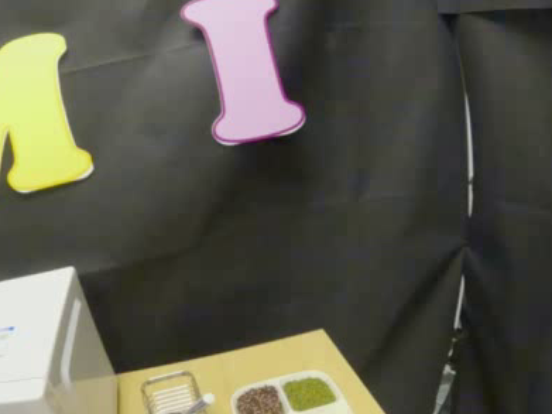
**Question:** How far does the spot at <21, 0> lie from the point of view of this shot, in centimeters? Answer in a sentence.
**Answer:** Seen from the camera, the spot at <21, 0> lies at a depth of 65.5 cm.

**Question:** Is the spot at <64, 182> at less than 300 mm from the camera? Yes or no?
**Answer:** no

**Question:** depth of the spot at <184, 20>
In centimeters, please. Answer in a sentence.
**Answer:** The z-distance from the camera to the spot at <184, 20> is 74.3 cm.

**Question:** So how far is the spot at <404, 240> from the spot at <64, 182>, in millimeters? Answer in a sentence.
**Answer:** The actual distance between the spot at <404, 240> and the spot at <64, 182> is close to 688 mm.

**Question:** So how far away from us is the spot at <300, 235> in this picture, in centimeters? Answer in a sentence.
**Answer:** The distance between the lens and the spot at <300, 235> is 87.5 cm.

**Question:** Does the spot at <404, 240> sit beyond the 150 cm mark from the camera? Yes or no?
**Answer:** no

